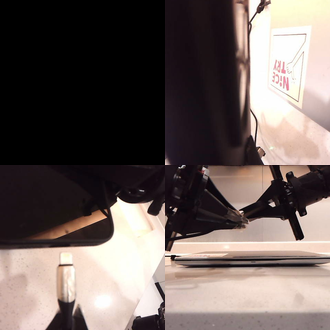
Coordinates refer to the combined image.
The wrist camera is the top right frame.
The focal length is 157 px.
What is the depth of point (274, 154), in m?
0.32
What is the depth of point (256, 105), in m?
0.39
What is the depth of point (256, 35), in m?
0.36
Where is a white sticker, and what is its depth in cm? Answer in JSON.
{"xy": [289, 68], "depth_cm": 19.9}
